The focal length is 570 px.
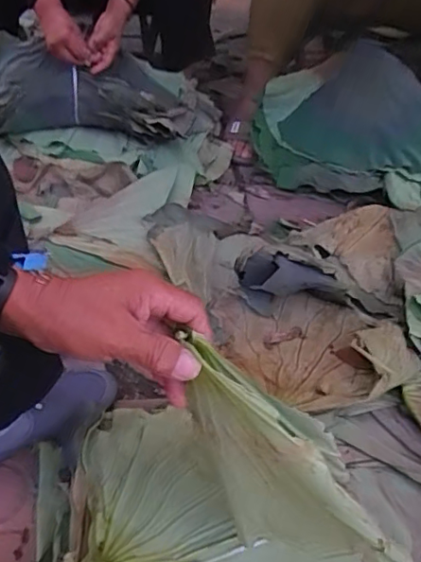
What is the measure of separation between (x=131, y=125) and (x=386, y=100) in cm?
63.4

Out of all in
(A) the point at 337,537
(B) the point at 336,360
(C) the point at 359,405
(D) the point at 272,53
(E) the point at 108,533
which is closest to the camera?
(A) the point at 337,537

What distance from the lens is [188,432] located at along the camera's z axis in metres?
0.78

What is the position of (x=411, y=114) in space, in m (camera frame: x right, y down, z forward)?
(0.505, -0.416, 1.456)

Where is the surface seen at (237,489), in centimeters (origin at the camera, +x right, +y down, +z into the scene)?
(2.5, 19.2, 50.7)

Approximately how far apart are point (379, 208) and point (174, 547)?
870 mm

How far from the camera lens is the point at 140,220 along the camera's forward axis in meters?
1.17

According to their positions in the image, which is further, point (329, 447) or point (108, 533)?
point (108, 533)

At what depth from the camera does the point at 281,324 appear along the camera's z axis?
94.7cm

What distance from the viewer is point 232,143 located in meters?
1.49

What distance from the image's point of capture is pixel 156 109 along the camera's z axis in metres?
1.34

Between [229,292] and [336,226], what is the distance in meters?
0.30

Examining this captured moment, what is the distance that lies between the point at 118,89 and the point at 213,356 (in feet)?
3.44

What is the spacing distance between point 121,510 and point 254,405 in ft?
1.07

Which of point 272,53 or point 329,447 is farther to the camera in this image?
point 272,53

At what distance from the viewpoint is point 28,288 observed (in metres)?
0.40

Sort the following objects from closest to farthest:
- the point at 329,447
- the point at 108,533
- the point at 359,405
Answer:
1. the point at 329,447
2. the point at 108,533
3. the point at 359,405

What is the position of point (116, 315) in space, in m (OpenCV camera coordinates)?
(-0.066, 0.025, 0.398)

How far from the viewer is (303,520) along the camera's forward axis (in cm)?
50.4

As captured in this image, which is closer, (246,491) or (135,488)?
(246,491)

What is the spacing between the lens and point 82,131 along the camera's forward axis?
1365mm

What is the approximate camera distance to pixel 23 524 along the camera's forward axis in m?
0.74

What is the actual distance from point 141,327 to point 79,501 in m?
0.36
